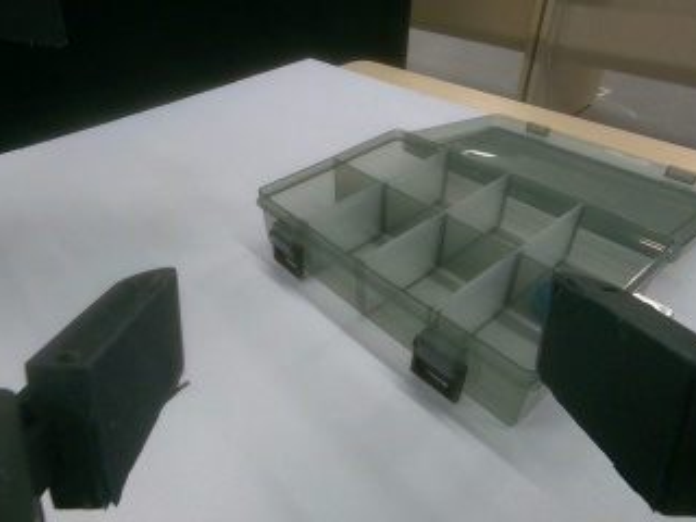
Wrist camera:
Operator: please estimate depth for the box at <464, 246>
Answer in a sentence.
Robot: The z-distance from the camera to the box at <464, 246> is 10.6 in.
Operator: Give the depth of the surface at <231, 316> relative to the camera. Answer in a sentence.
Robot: The distance between the lens and the surface at <231, 316> is 10.5 in.
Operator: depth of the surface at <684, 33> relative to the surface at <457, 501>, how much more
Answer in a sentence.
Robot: The surface at <684, 33> is more remote from the camera than the surface at <457, 501> by 46.5 in.
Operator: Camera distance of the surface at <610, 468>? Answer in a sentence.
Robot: The estimated depth of the surface at <610, 468> from the camera is 7.8 in.
